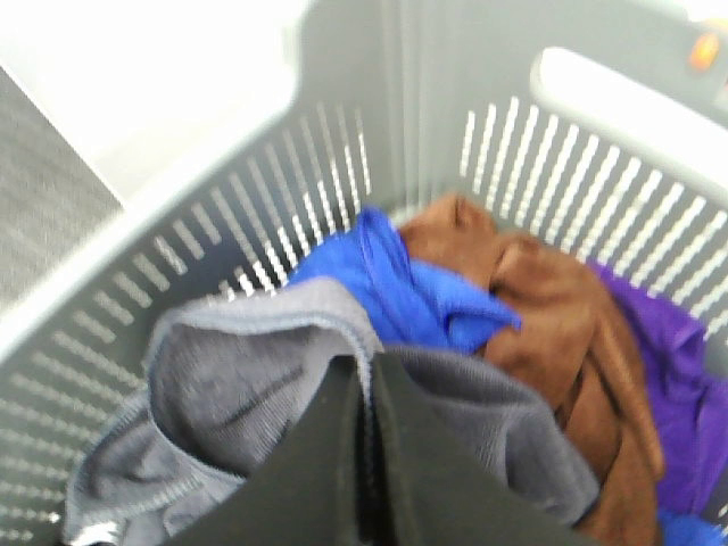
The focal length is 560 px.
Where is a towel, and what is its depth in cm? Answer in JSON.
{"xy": [575, 352], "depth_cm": 25.9}
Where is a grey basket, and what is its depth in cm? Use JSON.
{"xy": [418, 107], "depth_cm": 30.1}
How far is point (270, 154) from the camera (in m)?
0.250
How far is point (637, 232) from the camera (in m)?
0.281
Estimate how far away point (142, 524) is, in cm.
26.5
